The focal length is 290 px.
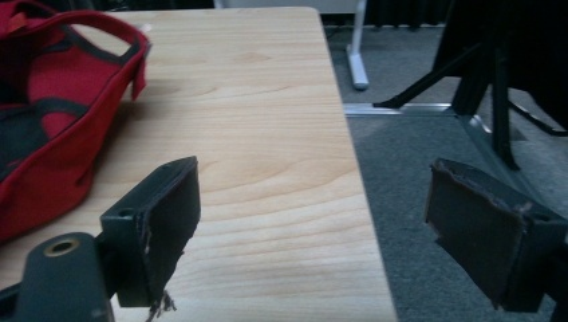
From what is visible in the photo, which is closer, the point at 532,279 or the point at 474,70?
the point at 532,279

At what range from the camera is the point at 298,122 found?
0.714ft

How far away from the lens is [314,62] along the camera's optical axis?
0.29 m

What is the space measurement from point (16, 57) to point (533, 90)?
1388mm

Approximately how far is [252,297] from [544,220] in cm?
10.4

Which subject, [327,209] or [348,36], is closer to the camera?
[327,209]

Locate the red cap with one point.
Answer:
(46,134)

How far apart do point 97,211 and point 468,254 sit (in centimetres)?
17.4

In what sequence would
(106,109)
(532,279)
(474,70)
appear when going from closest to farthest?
(532,279)
(106,109)
(474,70)

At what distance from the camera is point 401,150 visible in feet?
3.60

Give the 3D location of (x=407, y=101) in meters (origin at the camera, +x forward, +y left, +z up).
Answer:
(1.259, -0.539, 0.257)

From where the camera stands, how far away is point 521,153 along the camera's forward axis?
1069 mm

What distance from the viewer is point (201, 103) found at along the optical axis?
24.0 centimetres

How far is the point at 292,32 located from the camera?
14.03 inches

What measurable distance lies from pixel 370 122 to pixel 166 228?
1240 millimetres

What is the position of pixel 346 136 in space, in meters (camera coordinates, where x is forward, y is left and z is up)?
(0.204, -0.044, 0.017)

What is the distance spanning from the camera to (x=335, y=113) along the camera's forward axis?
0.23 meters

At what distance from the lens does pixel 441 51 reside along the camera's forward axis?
1.18 meters
